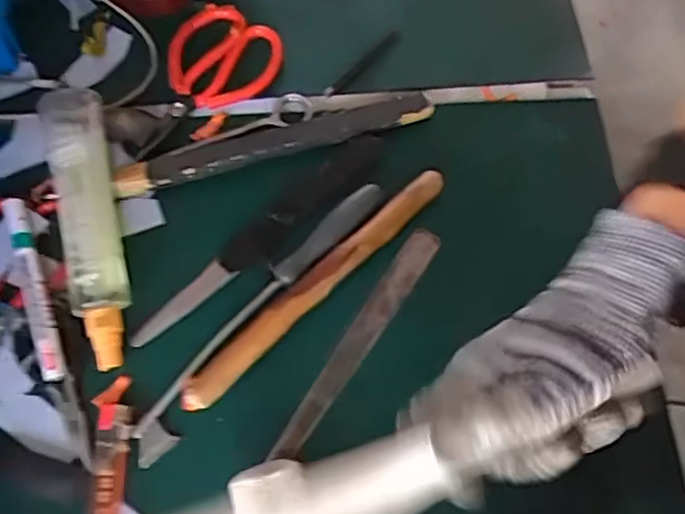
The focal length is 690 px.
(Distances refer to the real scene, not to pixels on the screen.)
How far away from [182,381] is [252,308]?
7.1 cm

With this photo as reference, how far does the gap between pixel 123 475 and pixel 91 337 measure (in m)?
0.098

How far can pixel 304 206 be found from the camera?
1.767 feet

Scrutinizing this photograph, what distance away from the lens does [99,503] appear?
1.501ft

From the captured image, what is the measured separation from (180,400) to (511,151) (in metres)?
0.331

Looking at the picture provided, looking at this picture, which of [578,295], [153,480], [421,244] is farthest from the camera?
[421,244]

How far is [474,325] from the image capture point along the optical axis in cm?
63.1

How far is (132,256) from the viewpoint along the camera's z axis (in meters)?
0.522

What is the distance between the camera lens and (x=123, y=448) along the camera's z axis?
47.1cm

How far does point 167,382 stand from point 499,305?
1.000ft

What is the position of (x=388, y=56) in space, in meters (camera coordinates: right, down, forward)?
(0.040, -0.175, 0.598)

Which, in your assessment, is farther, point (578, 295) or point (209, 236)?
point (209, 236)

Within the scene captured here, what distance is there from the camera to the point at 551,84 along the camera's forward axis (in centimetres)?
58.6

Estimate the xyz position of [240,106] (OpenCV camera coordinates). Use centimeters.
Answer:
(-8.5, -12.6, 57.1)

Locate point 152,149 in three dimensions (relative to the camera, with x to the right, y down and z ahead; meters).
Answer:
(-0.153, -0.087, 0.553)

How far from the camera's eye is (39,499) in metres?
0.458

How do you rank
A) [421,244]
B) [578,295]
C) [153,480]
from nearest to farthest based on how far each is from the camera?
1. [578,295]
2. [153,480]
3. [421,244]

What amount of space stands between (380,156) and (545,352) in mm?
305

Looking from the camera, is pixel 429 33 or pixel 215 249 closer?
pixel 215 249

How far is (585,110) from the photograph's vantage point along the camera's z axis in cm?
58.0

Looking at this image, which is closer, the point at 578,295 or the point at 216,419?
the point at 578,295

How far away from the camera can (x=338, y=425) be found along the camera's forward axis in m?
0.619

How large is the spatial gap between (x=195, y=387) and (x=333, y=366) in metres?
0.098
